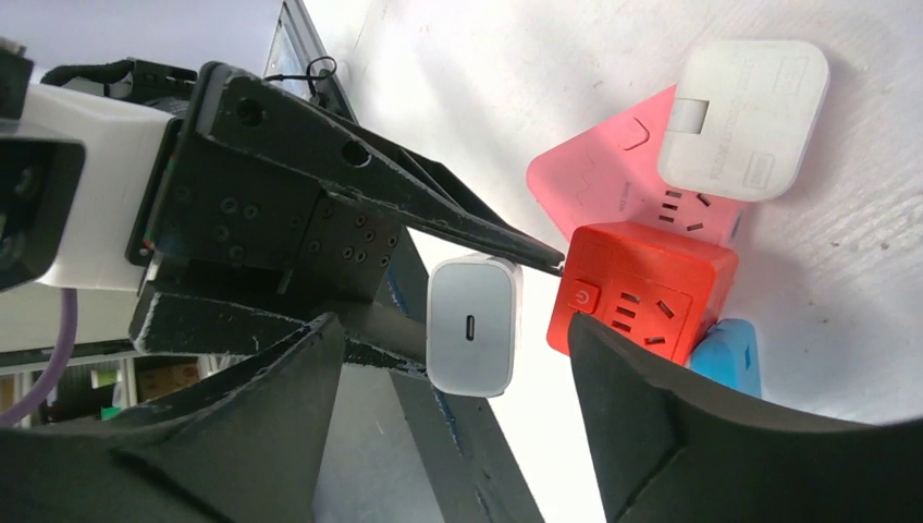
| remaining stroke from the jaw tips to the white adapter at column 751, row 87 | 3.9 in |
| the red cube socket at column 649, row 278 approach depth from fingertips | 1.3 in |
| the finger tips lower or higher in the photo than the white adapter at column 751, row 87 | lower |
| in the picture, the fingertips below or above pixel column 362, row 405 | above |
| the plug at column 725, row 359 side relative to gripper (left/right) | right |
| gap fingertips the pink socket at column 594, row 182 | 5.7 in |
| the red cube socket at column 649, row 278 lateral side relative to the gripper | right |
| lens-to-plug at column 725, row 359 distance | 7.0 in |
